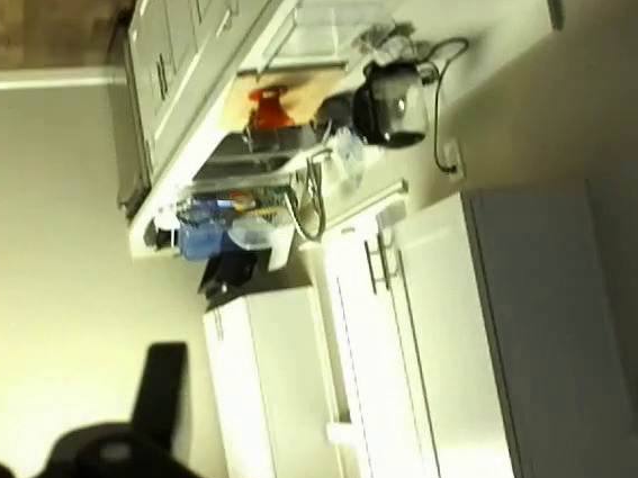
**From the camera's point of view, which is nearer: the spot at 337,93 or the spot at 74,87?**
The spot at 337,93

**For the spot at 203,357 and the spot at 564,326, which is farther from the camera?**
The spot at 203,357

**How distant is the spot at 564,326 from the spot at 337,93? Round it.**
4 ft

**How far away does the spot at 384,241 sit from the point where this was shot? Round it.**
9 ft

